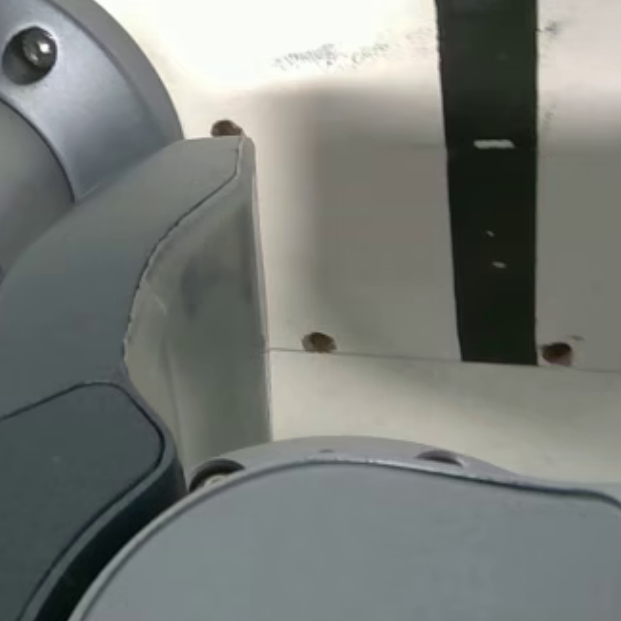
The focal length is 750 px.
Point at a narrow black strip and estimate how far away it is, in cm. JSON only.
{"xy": [484, 41], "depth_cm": 15.5}
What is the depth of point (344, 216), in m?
0.19
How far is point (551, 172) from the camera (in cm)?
16.7
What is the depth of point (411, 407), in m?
0.22
